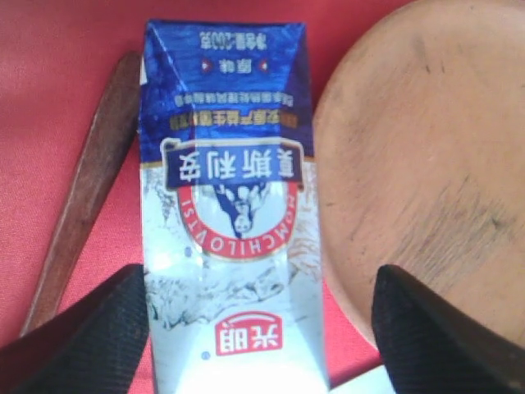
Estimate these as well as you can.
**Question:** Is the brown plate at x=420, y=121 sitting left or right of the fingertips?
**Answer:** Right.

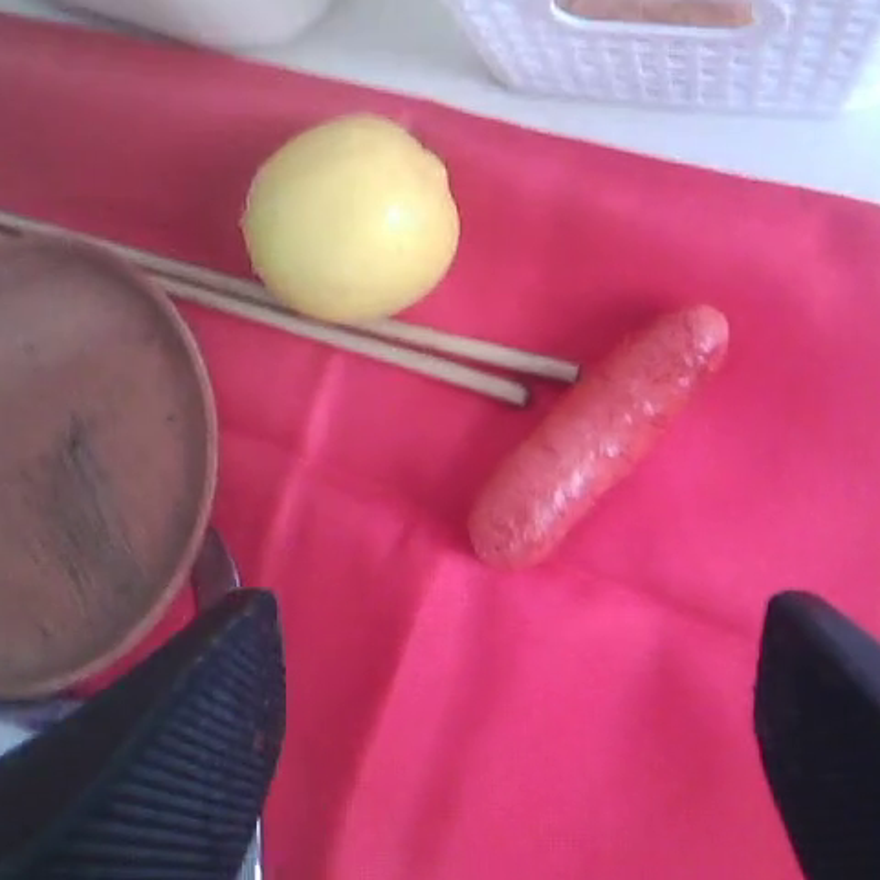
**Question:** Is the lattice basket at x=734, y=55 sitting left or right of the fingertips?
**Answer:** Right.

